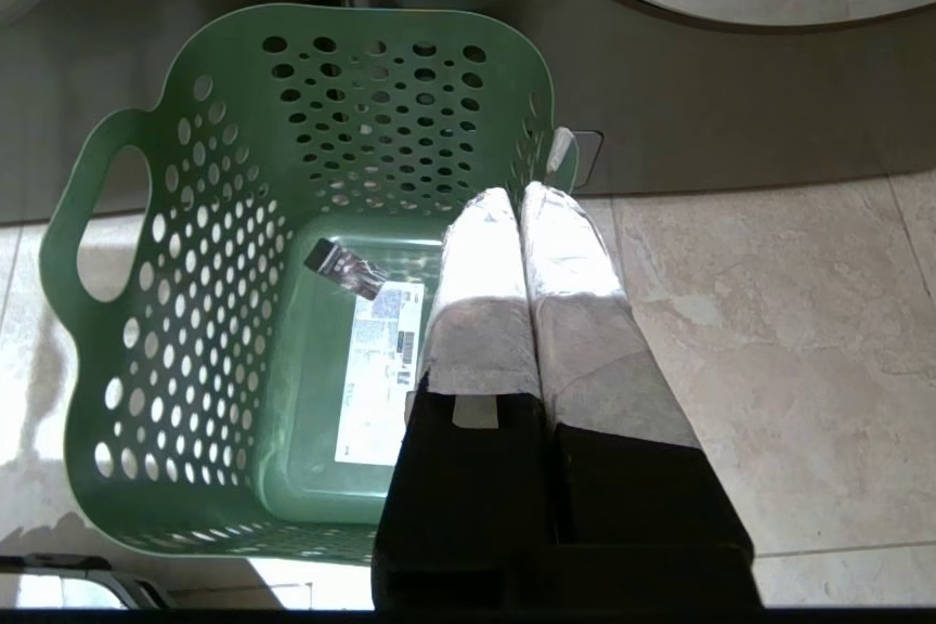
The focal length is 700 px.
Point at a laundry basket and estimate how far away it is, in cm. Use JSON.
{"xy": [339, 118], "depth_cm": 64.2}
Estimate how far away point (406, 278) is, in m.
0.767
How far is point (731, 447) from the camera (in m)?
0.699
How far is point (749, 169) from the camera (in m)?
0.765
